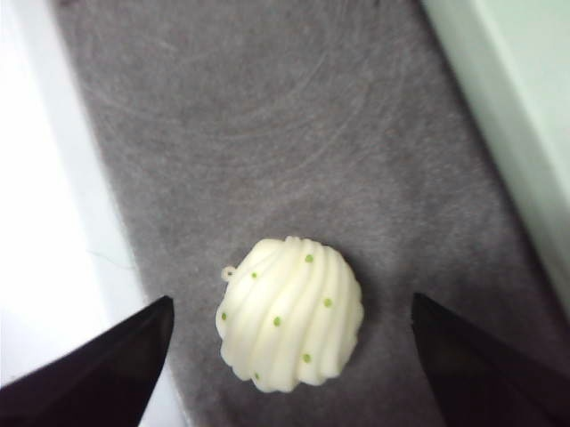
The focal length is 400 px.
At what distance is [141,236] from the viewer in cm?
17.1

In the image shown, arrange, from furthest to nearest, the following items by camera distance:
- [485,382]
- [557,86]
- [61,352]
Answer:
[61,352] > [557,86] > [485,382]

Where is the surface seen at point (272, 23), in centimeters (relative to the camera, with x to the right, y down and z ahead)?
(-0.9, -8.8, 18.8)

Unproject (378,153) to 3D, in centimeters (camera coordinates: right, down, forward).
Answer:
(3.9, -2.6, 18.0)

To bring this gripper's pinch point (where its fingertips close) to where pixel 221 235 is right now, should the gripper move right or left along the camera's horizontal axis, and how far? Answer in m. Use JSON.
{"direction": "left", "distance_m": 0.031}

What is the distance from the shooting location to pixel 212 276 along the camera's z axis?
16.9cm

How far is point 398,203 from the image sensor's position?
0.582 feet

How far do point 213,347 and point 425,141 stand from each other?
0.13 metres

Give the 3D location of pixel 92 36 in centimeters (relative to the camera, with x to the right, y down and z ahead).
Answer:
(-9.1, -8.0, 18.3)

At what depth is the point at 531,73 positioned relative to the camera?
0.13 meters

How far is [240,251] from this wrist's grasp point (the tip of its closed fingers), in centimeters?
5.5

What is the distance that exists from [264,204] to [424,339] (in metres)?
0.09

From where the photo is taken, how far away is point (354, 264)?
17.3 cm

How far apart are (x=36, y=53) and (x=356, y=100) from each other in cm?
14.6

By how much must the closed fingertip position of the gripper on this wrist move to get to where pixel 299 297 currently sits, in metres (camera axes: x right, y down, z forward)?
(0.002, 0.000, 0.016)

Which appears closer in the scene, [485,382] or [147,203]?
[485,382]

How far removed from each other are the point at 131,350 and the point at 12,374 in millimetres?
103

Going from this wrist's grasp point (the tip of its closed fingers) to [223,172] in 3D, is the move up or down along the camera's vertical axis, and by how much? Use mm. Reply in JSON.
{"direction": "up", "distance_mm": 47}

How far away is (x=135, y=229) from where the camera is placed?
171mm

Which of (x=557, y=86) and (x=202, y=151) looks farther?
(x=202, y=151)

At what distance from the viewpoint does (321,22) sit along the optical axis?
18.9cm

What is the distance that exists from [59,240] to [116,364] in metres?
0.10

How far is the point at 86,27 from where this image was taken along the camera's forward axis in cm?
18.3

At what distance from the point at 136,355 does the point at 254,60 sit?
137 millimetres

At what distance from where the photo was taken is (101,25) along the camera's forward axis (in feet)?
0.60

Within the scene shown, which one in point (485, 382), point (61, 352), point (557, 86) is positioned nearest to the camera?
point (485, 382)

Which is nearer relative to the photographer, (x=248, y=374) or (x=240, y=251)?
(x=248, y=374)
